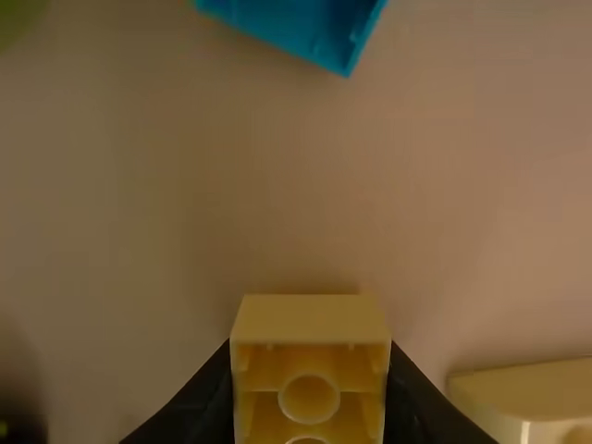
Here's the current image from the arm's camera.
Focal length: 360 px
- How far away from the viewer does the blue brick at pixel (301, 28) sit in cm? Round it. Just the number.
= 7
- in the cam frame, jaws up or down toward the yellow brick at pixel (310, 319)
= up
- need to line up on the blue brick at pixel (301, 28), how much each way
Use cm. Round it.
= 0 to the left; 8 up
